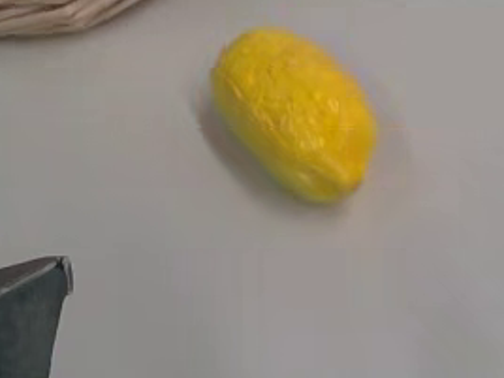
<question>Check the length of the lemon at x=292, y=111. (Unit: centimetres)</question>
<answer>7.1</answer>
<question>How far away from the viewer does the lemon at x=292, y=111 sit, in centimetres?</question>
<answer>25.0</answer>
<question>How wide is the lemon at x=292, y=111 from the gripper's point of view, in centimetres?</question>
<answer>4.6</answer>
